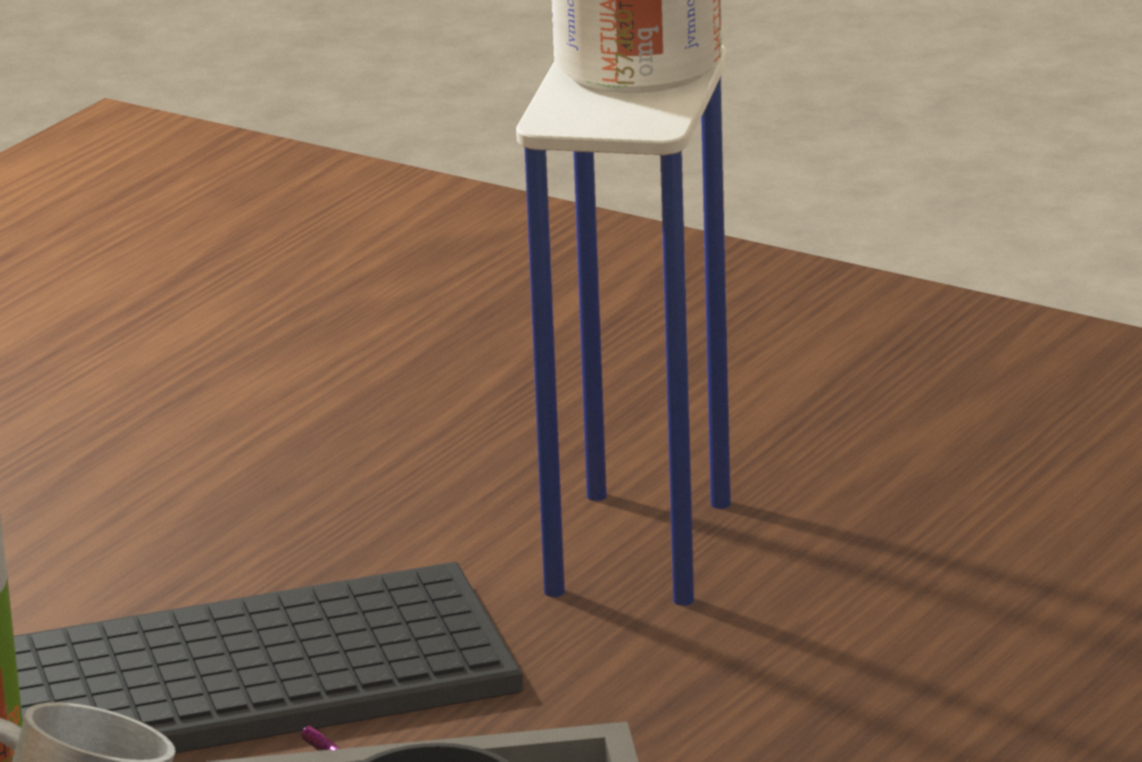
How far apart are the keyboard at (279, 658) and the spot at pixel (384, 679) in real space, point to point? approx. 0.2 feet
Is it more than 20 feet from the camera to the keyboard at (279, 658)? no
What's the distance to the spot at pixel (723, 443) from the camera position? approx. 7.7 feet
